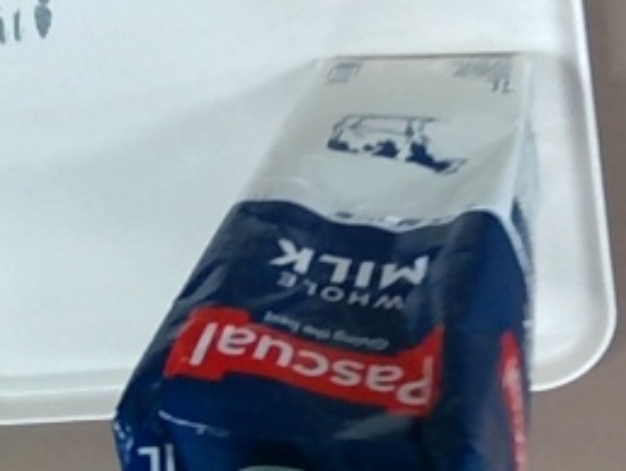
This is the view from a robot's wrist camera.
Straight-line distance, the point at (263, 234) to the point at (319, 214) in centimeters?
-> 1.5 cm
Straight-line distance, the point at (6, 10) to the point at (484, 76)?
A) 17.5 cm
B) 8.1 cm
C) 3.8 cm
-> A
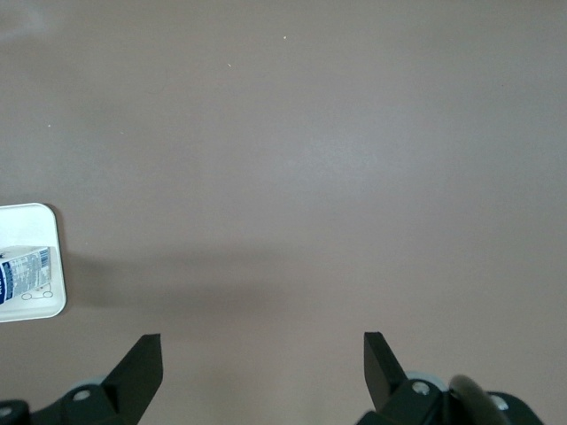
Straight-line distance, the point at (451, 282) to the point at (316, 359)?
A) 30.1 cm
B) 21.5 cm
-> A
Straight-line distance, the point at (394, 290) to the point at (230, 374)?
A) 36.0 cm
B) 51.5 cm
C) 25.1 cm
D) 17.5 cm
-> A
